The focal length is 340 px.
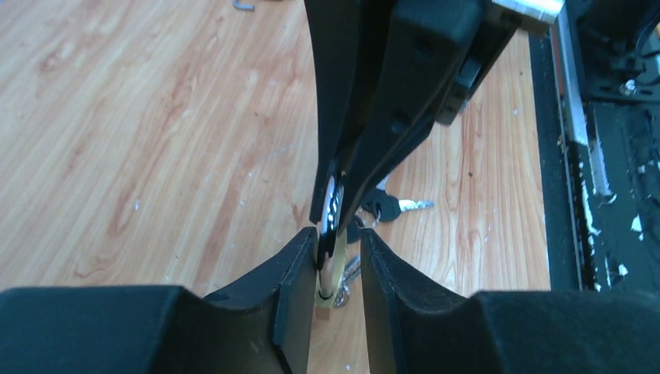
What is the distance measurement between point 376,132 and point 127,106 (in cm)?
34.3

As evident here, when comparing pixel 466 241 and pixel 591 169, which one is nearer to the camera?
pixel 466 241

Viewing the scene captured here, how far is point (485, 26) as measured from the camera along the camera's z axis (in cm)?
12.0

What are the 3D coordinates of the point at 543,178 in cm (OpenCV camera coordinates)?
(18.6, -1.1, 29.8)

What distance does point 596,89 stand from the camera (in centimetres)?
32.5

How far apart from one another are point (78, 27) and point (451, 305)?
57.2cm

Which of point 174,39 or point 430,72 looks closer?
point 430,72

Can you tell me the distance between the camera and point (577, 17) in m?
0.373

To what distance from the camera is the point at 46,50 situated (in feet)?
1.357

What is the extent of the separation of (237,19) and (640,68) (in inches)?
17.34

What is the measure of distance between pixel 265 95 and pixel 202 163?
9.8cm

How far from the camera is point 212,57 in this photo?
38.9cm

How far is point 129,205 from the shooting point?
304 millimetres

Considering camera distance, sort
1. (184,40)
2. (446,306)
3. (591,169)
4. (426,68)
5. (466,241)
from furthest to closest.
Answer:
(184,40) > (591,169) > (466,241) > (426,68) > (446,306)

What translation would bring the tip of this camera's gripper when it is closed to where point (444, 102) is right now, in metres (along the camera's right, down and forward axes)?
(0.049, -0.058, 0.001)

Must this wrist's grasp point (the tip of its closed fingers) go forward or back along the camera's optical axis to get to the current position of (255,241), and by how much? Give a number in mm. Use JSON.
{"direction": "forward", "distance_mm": 131}

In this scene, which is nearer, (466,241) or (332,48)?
(332,48)

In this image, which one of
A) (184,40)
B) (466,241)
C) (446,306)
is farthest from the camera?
(184,40)

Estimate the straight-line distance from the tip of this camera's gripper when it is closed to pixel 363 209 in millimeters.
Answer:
139

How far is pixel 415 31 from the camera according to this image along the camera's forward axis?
9.0 cm

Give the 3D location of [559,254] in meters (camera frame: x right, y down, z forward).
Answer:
(0.179, 0.051, 0.266)

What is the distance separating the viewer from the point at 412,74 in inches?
4.07

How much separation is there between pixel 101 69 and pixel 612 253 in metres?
0.544

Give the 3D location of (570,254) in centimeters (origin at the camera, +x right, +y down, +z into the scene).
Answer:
(18.9, 5.1, 26.8)

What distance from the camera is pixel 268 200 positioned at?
0.975 feet

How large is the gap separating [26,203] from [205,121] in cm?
17.9

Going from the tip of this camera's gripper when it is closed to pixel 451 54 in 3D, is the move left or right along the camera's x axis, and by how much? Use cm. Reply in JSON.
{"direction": "right", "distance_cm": 3.2}
